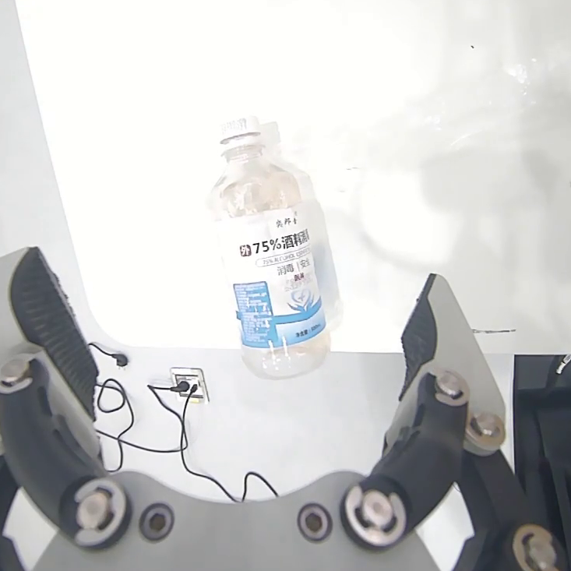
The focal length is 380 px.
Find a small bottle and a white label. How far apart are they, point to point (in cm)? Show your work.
Small bottle: pixel (259, 214), depth ≈ 24.5 cm
White label: pixel (266, 255), depth ≈ 24.8 cm
Difference in the image plane ≈ 2.7 cm
Depth difference = 24.8 - 24.5 = 0.3 cm
Straight-line distance = √(difference in the image plane² + depth difference²) = √(2.7² + 0.3²) = 2.7 cm
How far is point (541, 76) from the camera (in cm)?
21.1
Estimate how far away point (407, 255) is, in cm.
26.7
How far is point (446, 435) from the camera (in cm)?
7.6
